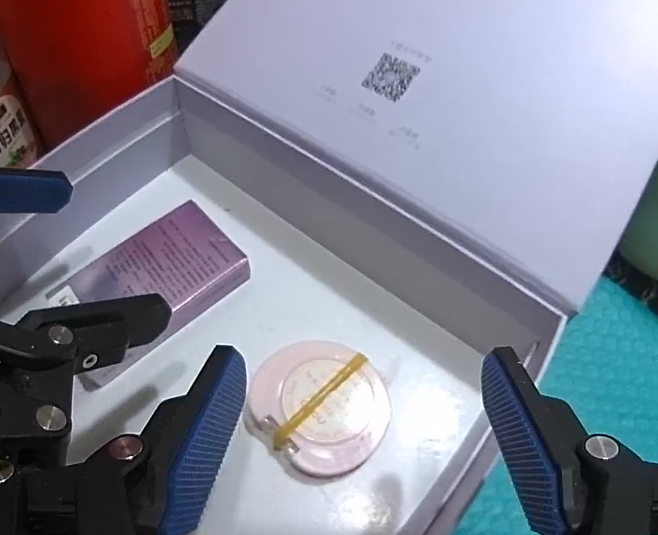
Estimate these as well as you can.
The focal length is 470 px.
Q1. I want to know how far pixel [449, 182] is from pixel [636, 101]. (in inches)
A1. 3.4in.

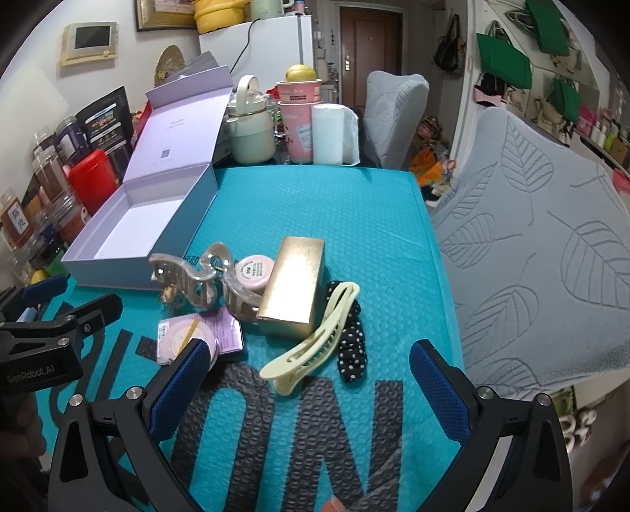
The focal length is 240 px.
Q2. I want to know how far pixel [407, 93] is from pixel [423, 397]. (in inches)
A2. 21.2in.

